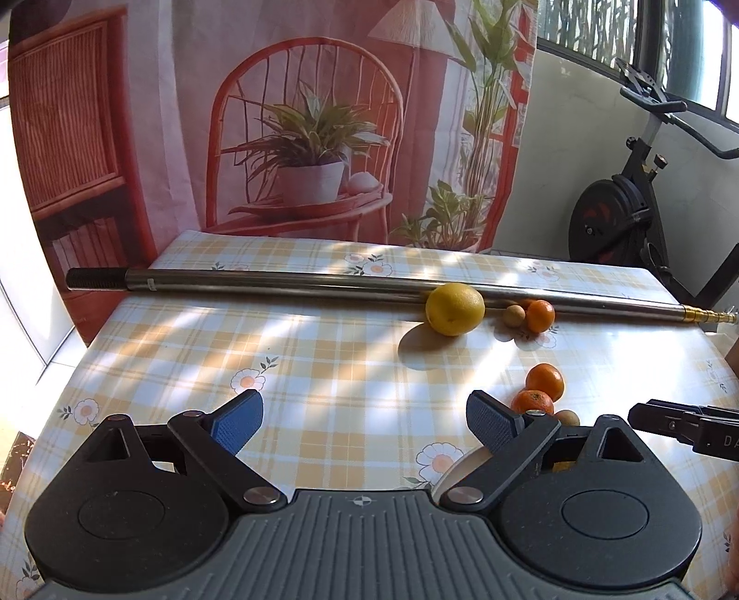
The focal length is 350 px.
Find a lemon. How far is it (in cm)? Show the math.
Pixel: (455, 307)
Endpoints: (446, 283), (463, 333)
Size in the image = sqrt((463 - 446)**2 + (333 - 283)**2) = 53 px
Physical size ~ 5.1 cm
Distance = focal length * physical size / size in the image = 350 * 5.1 / 53 = 33.7 cm
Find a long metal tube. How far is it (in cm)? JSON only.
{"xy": [270, 284], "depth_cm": 36.6}
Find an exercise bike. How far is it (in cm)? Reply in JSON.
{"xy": [614, 221], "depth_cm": 98.8}
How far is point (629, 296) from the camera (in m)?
0.44
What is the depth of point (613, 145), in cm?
109.8
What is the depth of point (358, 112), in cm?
57.8
